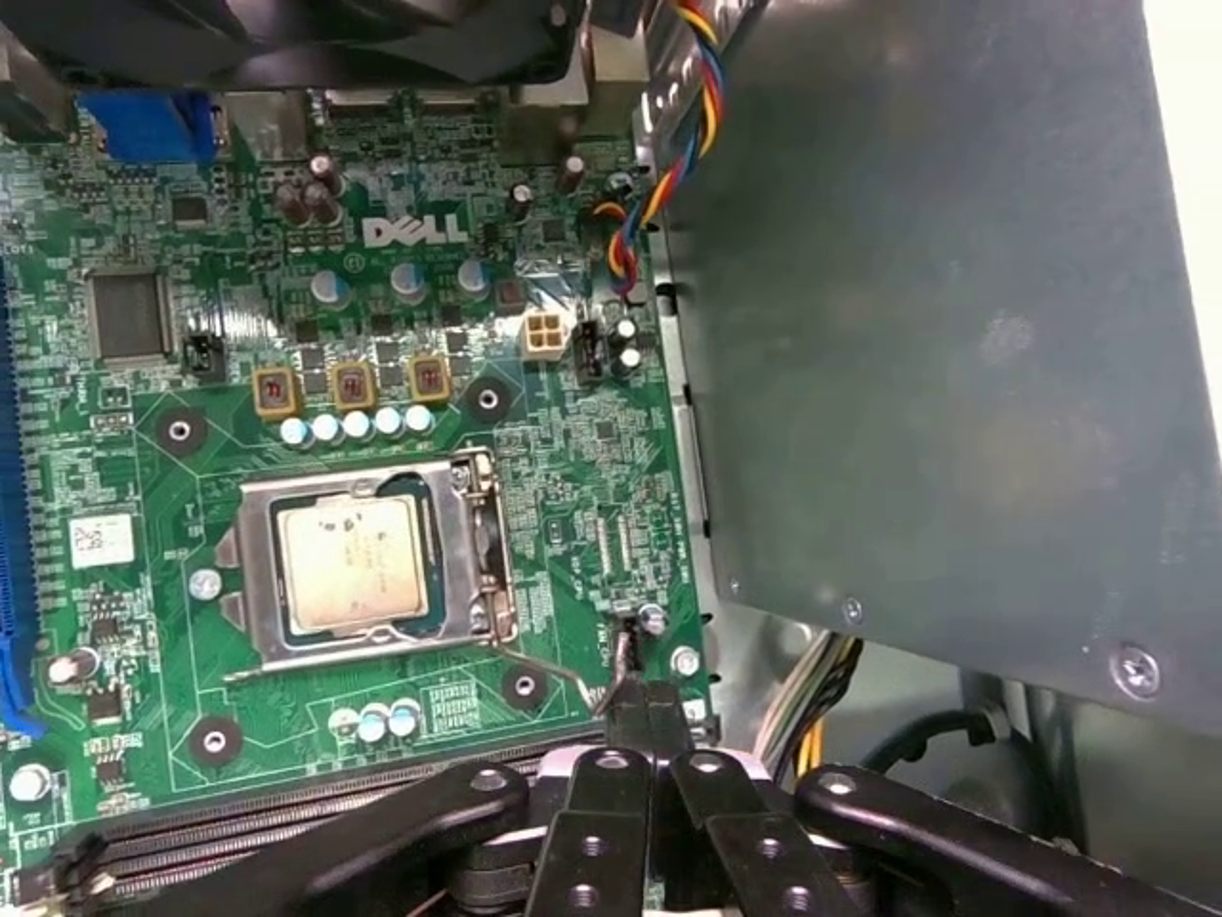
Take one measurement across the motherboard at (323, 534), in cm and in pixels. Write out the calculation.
Physical size ≈ 15.6 cm
Endpoints: (274, 161), (355, 773)
Size in pixels = √((355 − 274)² + (773 − 161)²) = 617 px
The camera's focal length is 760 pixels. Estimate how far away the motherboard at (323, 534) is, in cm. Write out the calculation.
Distance = focal length × physical size ÷ size in pixels = 760 × 15.6 ÷ 617 = 19.2 cm
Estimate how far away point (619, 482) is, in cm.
20.6
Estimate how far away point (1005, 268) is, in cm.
9.7
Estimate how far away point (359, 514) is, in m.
0.18
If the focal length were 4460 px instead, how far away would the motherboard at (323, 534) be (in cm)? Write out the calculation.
Distance = focal length × physical size ÷ size in pixels = 4460 × 15.6 ÷ 617 = 112.8 cm
